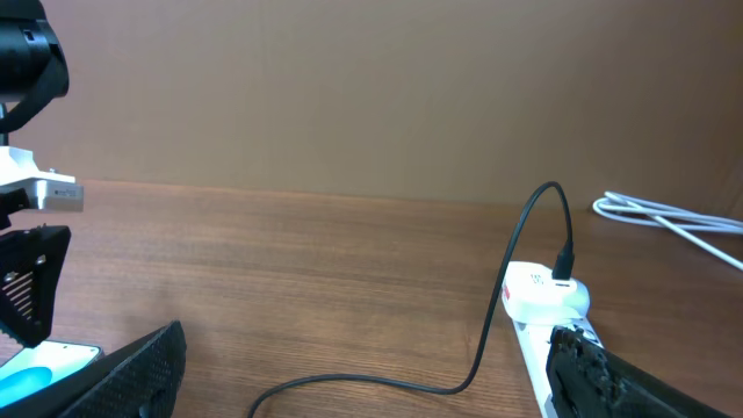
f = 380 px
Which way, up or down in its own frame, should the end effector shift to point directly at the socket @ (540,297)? Down.
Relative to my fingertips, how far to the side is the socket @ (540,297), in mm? 151 millimetres to the right.
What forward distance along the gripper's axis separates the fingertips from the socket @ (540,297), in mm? Roughly 198 millimetres.
